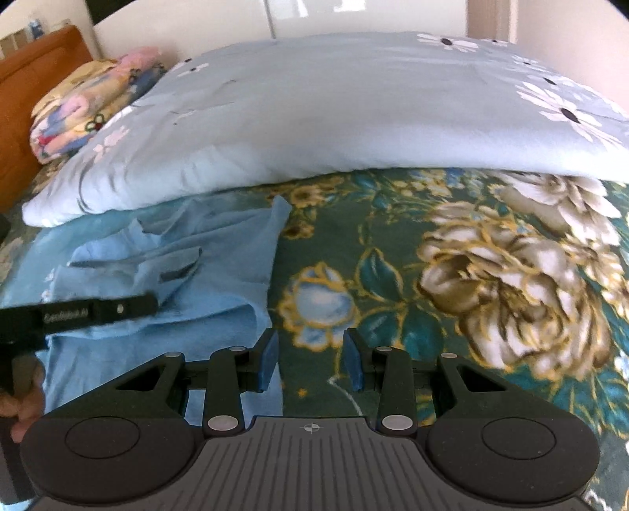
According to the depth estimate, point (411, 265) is 258 millimetres from the camera.
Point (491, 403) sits 58 millimetres from the camera.
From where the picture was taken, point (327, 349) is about 224 millimetres away.
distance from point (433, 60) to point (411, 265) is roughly 575 millimetres
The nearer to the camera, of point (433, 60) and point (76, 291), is point (76, 291).
